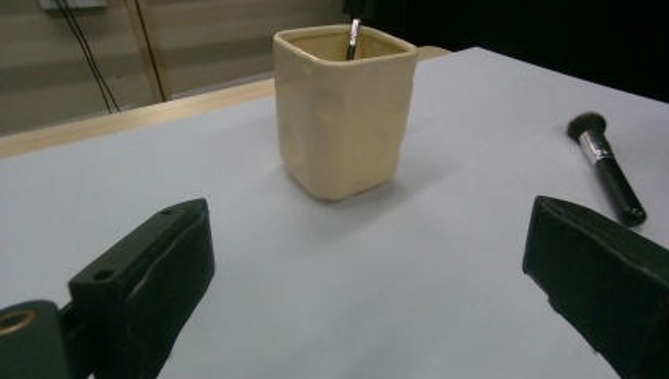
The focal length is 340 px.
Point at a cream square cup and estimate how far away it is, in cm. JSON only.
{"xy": [343, 98], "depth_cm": 20.7}
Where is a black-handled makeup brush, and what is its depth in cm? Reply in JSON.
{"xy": [586, 128], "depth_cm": 35.0}
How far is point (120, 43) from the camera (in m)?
1.18
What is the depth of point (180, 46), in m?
1.32
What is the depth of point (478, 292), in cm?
20.7
